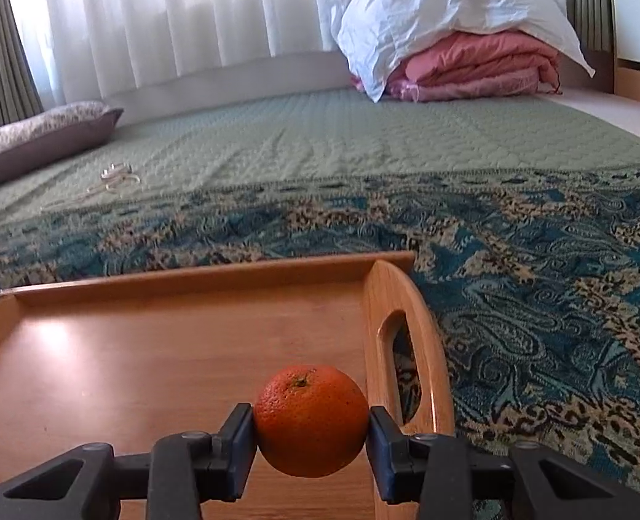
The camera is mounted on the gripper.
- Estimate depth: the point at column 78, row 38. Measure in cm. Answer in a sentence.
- Measured from the camera, the point at column 78, row 38 is 143.9 cm away.
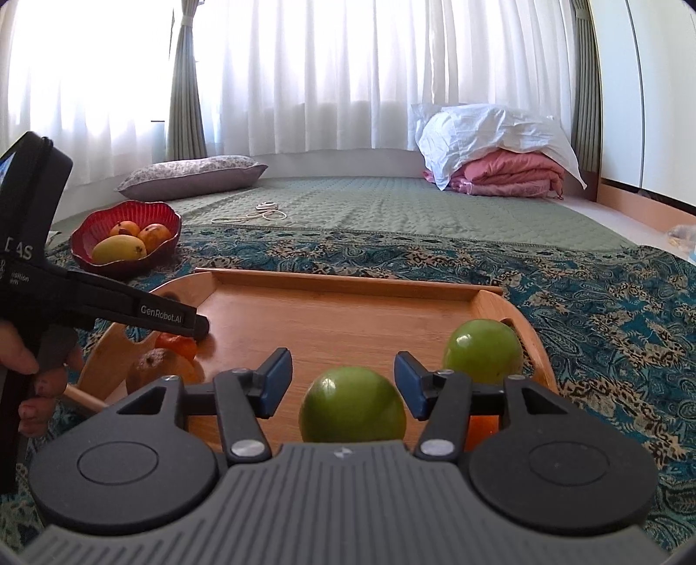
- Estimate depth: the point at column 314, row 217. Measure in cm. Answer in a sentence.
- Measured from the camera, the point at column 314, row 217 is 77.3 cm away.
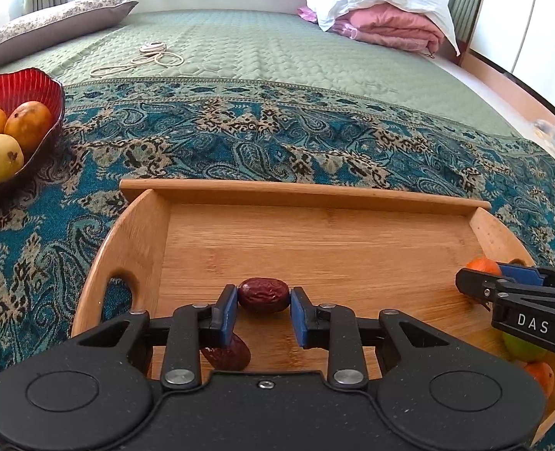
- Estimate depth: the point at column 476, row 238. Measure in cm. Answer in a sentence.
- Measured from the camera, the point at column 476, row 238 is 25.0 cm away.
